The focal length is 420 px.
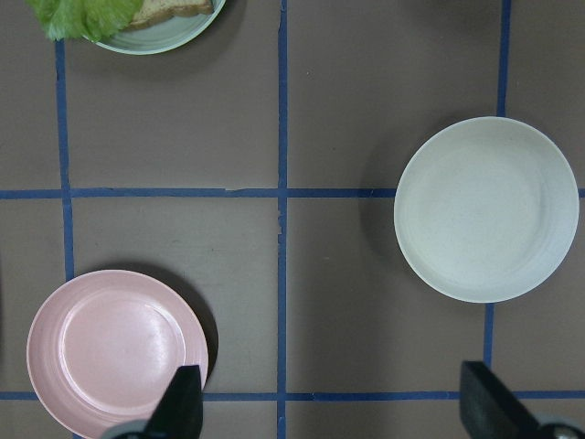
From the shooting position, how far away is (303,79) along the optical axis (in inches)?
18.33

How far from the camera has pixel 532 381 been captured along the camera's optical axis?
1.647ft

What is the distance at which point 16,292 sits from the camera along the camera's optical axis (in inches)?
19.12

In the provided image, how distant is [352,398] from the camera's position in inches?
19.70

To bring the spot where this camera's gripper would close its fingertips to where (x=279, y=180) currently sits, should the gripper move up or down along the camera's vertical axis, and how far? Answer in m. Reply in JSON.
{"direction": "up", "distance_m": 0.103}

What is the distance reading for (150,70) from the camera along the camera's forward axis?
462 millimetres

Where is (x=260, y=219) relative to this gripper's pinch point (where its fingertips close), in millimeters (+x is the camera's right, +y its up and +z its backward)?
(-52, 59, -319)

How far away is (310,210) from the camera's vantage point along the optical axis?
0.479 m

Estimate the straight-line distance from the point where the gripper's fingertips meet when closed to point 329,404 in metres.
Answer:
0.377

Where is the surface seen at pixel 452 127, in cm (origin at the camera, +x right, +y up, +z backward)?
(16.6, 9.8, -44.5)

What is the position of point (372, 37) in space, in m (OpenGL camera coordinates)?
(0.085, 0.200, -0.462)

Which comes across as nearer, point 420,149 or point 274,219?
point 420,149

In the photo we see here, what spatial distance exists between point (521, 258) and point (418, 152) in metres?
0.174

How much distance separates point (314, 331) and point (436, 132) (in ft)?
0.869

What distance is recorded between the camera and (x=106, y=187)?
474mm

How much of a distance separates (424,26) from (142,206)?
1.212 feet

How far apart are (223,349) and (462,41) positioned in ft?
1.437

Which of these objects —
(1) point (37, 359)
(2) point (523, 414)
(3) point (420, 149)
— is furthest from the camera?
(1) point (37, 359)

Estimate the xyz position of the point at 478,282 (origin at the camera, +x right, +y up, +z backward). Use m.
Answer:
(0.207, -0.069, -0.478)

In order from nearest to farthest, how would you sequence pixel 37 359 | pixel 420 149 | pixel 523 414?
pixel 523 414
pixel 420 149
pixel 37 359

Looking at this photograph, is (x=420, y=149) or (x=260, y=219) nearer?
(x=420, y=149)

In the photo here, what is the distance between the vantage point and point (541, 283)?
0.491 m

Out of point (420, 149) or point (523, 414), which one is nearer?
point (523, 414)

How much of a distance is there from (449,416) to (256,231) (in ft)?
1.042

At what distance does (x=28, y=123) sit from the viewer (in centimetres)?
46.6

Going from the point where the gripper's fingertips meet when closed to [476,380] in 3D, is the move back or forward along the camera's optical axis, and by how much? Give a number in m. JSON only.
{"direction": "back", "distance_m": 0.027}

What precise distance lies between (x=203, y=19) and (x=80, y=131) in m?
0.181
